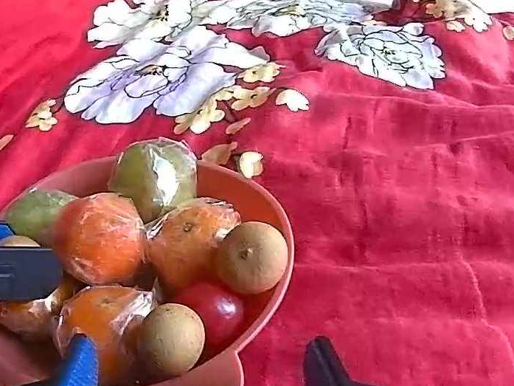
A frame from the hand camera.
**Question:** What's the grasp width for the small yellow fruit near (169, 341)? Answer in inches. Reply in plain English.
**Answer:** The small yellow fruit near (169, 341) is approximately 0.9 inches in width.

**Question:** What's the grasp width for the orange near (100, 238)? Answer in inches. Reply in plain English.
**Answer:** The orange near (100, 238) is approximately 1.5 inches in width.

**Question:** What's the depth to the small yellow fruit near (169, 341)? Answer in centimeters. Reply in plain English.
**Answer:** The small yellow fruit near (169, 341) is at a depth of 14.3 centimeters.

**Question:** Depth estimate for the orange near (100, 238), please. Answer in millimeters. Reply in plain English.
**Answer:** The orange near (100, 238) lies at roughly 168 millimeters from the camera.

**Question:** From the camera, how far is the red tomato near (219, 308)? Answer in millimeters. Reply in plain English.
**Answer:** The depth of the red tomato near (219, 308) is 158 millimeters.

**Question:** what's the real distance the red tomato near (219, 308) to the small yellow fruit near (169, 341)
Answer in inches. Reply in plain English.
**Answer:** The Euclidean distance from the red tomato near (219, 308) to the small yellow fruit near (169, 341) measures 0.9 inches.

